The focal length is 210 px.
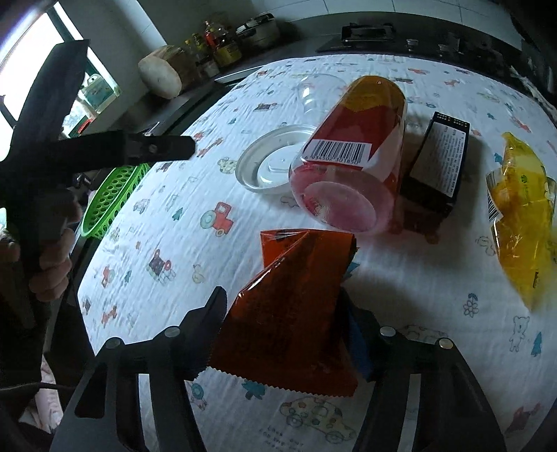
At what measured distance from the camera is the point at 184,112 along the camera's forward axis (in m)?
0.653

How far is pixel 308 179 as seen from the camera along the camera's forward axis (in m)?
0.115

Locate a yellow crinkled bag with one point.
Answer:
[519, 216]

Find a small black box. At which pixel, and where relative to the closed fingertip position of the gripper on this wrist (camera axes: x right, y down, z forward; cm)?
[439,160], offset (12.6, -9.7, -0.3)

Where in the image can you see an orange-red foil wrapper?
[289, 306]

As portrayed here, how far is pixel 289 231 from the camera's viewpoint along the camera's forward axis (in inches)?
4.50

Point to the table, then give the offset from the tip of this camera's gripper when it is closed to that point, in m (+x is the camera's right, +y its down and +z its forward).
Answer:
[400, 278], offset (0.078, -0.009, -0.009)

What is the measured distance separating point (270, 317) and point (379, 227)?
0.084 metres

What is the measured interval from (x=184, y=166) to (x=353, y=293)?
296 millimetres

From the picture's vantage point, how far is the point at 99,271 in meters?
0.263

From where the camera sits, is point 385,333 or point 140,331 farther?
point 140,331

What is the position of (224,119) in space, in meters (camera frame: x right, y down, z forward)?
(-0.098, -0.215, 0.341)

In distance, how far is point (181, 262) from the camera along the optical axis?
197 mm

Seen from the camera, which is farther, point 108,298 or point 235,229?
point 108,298

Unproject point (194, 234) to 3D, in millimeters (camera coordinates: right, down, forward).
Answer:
(-86, -2, 210)

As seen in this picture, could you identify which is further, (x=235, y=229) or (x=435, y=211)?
(x=235, y=229)

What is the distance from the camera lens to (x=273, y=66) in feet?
1.493

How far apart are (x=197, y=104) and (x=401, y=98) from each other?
2.635 feet

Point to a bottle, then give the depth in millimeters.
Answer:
[352,153], 99 millimeters

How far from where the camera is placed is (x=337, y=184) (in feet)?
0.346

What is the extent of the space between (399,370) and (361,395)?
2.61 inches

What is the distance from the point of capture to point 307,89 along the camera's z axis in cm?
19.4

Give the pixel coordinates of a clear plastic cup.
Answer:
(313,94)
